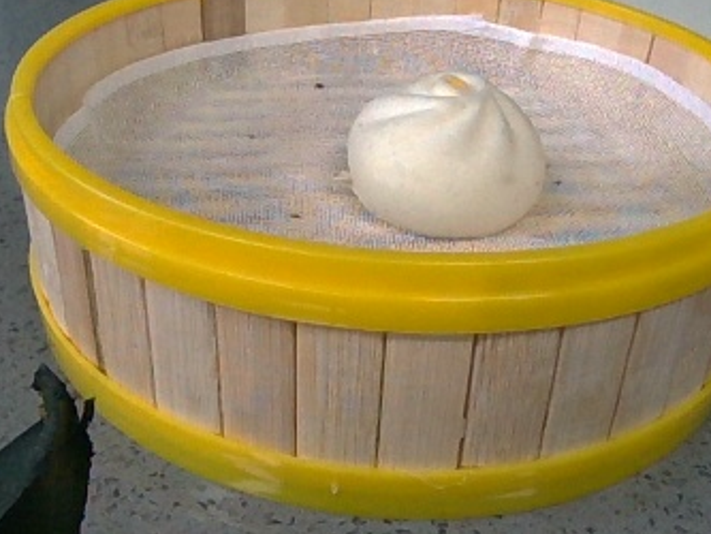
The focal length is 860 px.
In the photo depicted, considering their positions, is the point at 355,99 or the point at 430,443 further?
the point at 355,99

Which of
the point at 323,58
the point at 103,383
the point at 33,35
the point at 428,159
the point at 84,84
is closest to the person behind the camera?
the point at 103,383

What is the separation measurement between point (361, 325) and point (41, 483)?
0.09 meters

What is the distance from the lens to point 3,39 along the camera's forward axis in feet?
1.47

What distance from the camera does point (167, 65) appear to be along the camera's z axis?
31.1 centimetres

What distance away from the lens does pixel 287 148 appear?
0.945 ft

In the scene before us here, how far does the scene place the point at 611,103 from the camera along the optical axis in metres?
0.31

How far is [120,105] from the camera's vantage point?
28.5cm

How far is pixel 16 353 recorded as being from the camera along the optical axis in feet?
0.77

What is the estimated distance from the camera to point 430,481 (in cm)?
18.6

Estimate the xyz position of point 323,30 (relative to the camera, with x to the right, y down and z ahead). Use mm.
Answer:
(-13, -96, 345)

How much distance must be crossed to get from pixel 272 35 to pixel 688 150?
6.47 inches

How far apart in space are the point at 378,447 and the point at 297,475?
0.02 m

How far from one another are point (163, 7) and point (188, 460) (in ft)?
0.58

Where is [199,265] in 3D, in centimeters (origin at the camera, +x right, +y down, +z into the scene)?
(-3.0, 0.0, 16.7)

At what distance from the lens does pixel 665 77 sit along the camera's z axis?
29.7 cm

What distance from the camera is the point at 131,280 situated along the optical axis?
180mm

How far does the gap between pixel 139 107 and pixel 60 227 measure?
112 mm

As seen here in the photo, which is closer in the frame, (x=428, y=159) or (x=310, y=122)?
(x=428, y=159)

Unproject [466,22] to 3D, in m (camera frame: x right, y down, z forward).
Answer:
(0.045, -0.099, 0.345)

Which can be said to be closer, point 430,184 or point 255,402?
point 255,402

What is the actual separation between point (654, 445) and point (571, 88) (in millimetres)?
165

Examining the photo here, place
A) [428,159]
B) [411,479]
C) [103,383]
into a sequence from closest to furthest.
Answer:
1. [411,479]
2. [103,383]
3. [428,159]
